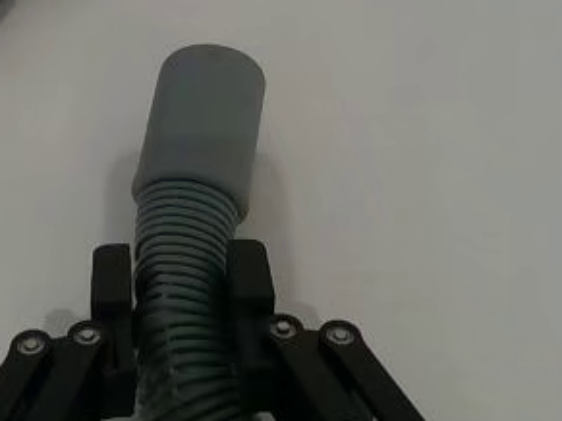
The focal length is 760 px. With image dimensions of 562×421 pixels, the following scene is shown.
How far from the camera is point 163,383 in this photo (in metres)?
0.15

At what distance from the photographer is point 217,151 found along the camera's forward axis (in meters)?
0.18

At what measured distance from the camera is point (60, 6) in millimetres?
221

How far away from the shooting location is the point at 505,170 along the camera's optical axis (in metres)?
0.19

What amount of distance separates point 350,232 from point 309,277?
1.5 centimetres

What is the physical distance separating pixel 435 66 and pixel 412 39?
11 millimetres

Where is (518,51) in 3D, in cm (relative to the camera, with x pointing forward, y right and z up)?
(21.4, 6.2, 4.3)

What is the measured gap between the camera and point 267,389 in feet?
0.50

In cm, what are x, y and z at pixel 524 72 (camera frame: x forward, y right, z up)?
(21.0, 6.2, 3.6)

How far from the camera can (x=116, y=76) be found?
20.7 cm

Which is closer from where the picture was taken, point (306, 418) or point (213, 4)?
point (306, 418)

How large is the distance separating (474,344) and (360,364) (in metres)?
0.04

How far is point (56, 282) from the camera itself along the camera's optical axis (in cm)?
17.7

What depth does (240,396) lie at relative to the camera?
0.15 metres

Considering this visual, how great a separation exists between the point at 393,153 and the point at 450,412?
0.06 metres

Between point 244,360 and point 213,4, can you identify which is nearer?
point 244,360

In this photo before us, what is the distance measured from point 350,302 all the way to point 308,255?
0.048ft

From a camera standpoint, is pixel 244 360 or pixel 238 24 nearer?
pixel 244 360

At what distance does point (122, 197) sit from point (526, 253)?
96mm

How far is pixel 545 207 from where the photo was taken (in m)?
0.19

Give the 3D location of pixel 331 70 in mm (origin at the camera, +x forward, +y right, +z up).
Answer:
(210, 13, 38)
